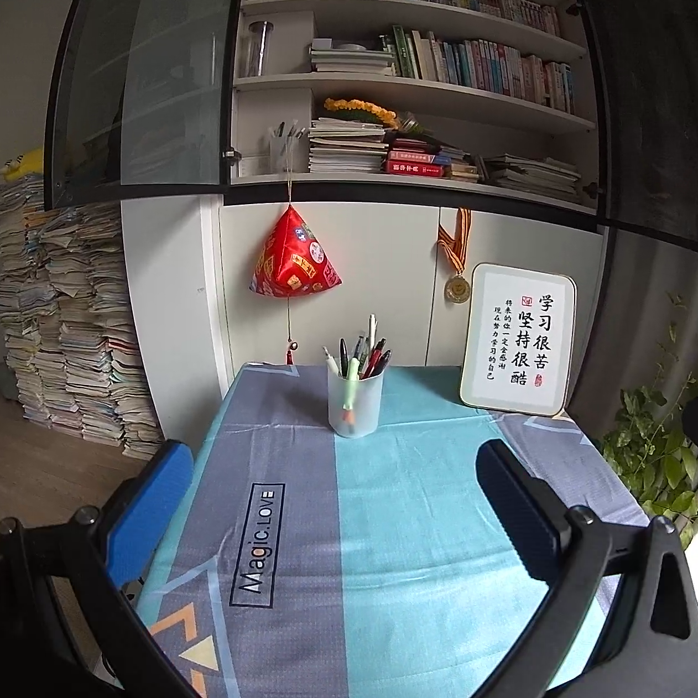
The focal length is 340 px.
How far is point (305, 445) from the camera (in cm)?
44.5
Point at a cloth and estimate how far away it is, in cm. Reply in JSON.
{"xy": [329, 566], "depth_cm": 27.4}
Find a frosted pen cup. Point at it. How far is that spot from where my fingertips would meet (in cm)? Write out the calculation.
Where the fingertips would meet: at (338, 433), depth ~ 13.1 cm
Frosted pen cup: at (357, 422), depth ~ 45.3 cm
Ahead = object depth - fingertip depth = 45.3 - 13.1 = 32.2 cm
Right of the fingertips ~ 2.5 cm
Down from the fingertips ~ 7.0 cm
Distance = sqrt(ahead**2 + right**2 + down**2) = sqrt(32.2**2 + 2.5**2 + 7.0**2) = 33.0 cm
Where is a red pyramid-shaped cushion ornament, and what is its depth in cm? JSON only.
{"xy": [292, 264], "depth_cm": 64.2}
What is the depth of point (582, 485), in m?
0.340
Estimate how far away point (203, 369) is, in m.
0.837
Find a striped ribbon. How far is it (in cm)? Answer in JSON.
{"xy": [454, 244], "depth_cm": 75.0}
